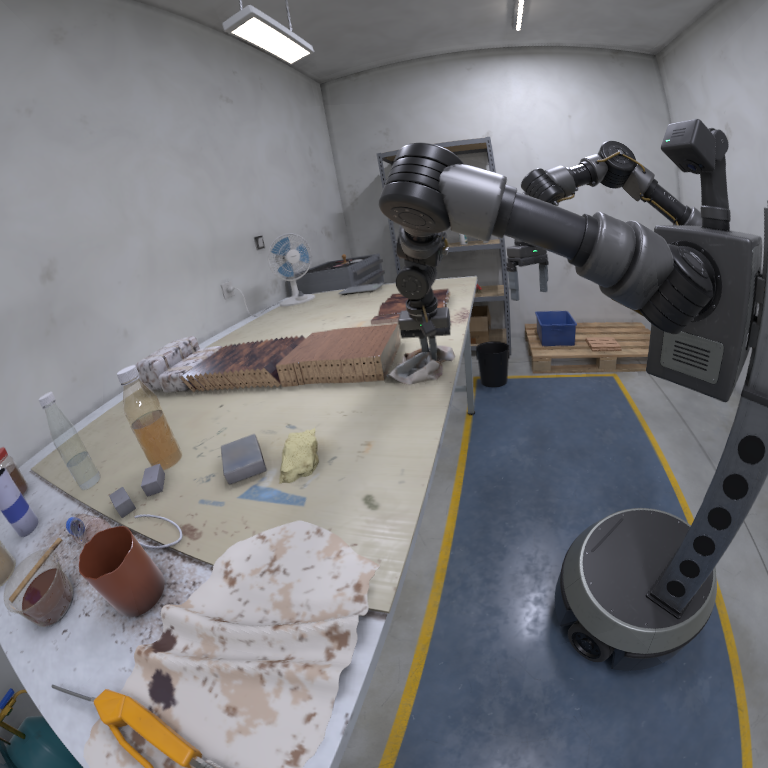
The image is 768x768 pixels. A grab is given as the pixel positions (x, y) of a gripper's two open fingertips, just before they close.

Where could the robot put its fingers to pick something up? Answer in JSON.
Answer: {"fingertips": [[139, 491], [172, 478]]}

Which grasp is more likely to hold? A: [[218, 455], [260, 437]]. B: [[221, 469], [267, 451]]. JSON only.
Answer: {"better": "B", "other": "slips"}

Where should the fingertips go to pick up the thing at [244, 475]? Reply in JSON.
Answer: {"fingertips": [[221, 469], [267, 452]]}

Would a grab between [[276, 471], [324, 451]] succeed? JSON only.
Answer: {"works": true}

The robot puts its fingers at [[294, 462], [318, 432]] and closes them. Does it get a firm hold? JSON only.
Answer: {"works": false, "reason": "finger_hits_object"}

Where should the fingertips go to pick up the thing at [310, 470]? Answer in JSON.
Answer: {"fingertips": [[279, 469], [323, 448]]}

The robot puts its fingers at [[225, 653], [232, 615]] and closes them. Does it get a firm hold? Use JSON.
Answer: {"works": true}

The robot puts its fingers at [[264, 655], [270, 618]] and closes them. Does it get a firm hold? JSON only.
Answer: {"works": true}

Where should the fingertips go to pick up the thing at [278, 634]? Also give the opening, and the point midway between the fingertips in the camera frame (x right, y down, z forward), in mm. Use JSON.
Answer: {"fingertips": [[242, 655], [248, 617]], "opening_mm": 48, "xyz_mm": [-144, 262, 288]}

